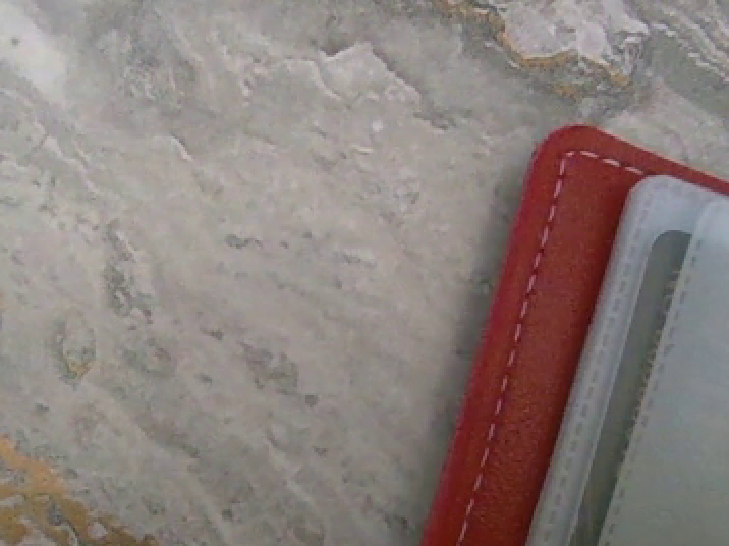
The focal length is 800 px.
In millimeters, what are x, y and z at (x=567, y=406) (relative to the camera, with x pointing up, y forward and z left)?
(-16, 98, -24)

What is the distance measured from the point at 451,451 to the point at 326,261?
2.8 cm

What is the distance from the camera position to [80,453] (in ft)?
0.305

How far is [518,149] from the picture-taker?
0.103 metres

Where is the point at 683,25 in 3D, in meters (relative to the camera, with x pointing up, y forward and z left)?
(0.032, 0.108, -0.041)

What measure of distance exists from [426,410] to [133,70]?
55mm

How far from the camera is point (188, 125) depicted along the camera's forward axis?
9.7 centimetres

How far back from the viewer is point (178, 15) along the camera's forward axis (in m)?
0.098

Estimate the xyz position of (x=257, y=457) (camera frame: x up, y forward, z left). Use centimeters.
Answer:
(-2.3, 9.6, 1.3)

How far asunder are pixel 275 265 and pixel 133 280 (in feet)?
0.057

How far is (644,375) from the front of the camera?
9.7cm

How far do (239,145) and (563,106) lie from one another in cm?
4.1

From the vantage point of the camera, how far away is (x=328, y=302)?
0.099 m

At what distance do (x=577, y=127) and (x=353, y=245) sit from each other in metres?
0.032

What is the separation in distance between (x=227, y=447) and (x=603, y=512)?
0.046m

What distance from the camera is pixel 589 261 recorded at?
3.90 inches

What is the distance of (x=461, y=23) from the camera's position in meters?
0.103

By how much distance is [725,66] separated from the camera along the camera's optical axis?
10.8 centimetres
